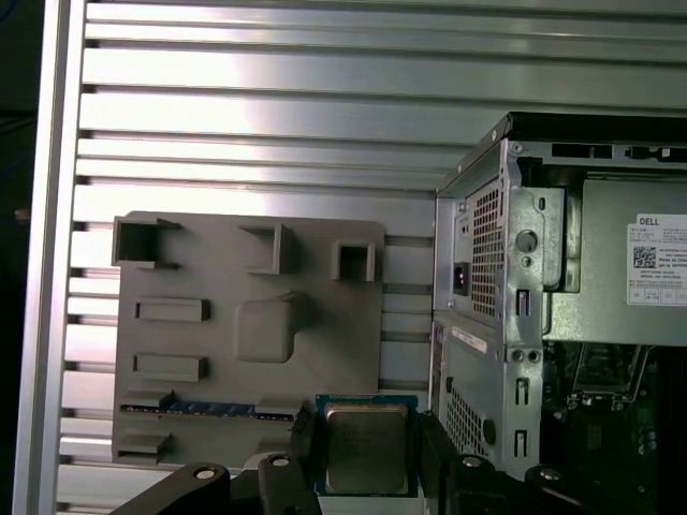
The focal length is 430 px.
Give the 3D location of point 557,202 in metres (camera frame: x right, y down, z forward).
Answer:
(0.093, -0.026, 0.184)

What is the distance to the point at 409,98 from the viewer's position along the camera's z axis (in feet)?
1.179

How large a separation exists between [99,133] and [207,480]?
363mm

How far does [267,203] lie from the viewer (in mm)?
359

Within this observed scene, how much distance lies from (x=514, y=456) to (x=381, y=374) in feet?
0.589

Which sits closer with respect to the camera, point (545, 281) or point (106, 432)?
point (545, 281)

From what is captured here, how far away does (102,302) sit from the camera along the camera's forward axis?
0.360 meters

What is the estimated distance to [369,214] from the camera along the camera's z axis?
357 millimetres

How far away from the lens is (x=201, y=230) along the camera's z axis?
35.3 centimetres

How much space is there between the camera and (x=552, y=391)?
333 mm

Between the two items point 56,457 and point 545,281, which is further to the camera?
point 56,457

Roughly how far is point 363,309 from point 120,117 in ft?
0.874

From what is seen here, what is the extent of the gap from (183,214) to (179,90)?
0.356 feet

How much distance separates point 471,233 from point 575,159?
4.44 inches

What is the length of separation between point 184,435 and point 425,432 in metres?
0.282

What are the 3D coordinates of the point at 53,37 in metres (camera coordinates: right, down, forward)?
(-0.255, -0.198, 0.368)

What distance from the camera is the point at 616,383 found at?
13.03 inches

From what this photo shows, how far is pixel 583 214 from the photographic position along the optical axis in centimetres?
19.6

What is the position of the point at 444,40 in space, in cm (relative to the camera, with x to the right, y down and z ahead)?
(8.6, -19.0, 36.0)

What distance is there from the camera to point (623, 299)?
195mm

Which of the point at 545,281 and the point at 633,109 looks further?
the point at 633,109
